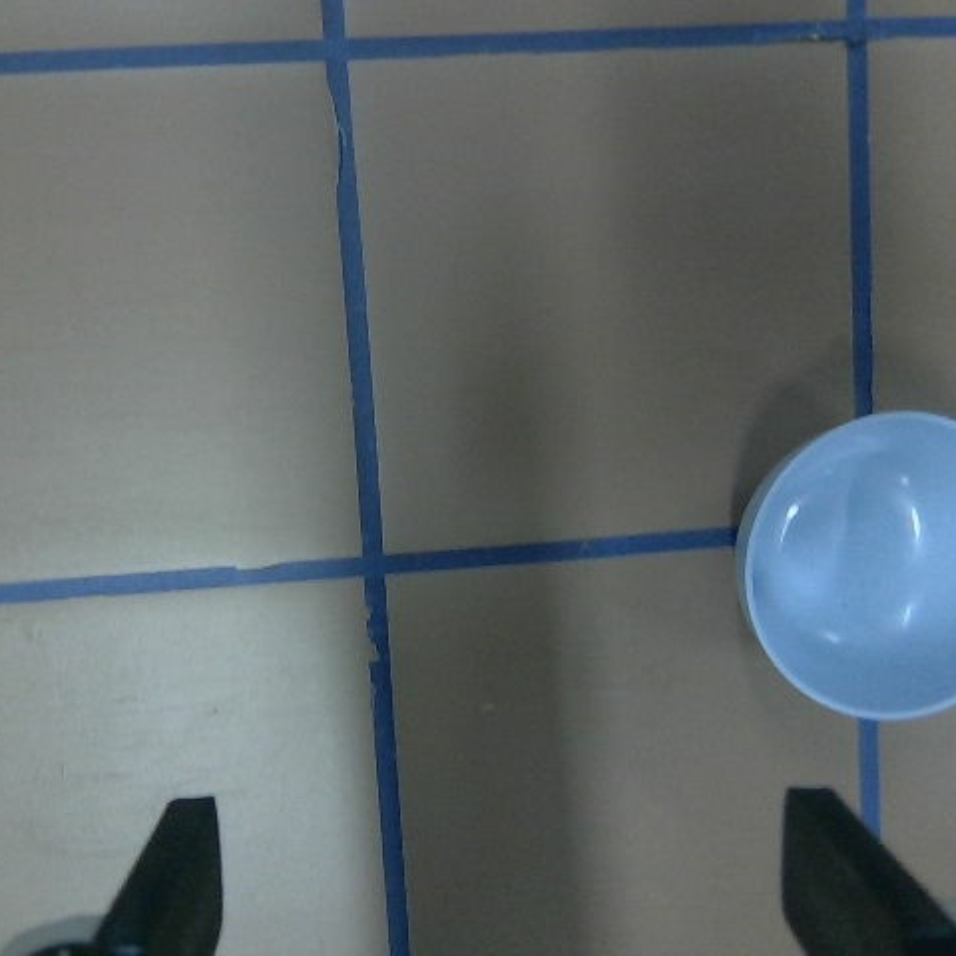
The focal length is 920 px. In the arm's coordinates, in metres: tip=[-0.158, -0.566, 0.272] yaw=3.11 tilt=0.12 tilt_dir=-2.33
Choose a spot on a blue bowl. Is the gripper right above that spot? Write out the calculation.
Blue bowl: pixel (893, 542)
Where the gripper would land: (409, 588)
Gap right in the image ≈ 0.235 m
Gap up in the image ≈ 0.016 m
Image right, in the arm's axes = (cos(yaw), sin(yaw)) = (cos(3.11), sin(3.11)) = (-1.000, 0.032)
Image up, in the arm's axes = (-sin(yaw), cos(yaw)) = (-0.032, -1.000)
Move = gap right × image right + gap up × image up = 0.235 × (-1.000, 0.032) + 0.016 × (-0.032, -1.000) = (-0.236, -0.008) m
New position = tip + move = (-0.158, -0.566) + (-0.236, -0.008) = (-0.394, -0.574) m
Distance to move = √((-0.236)² + (-0.008)²) = 0.236 m
Lined up (within 0.02 m)? 0.236 ≥ 0.02, so no
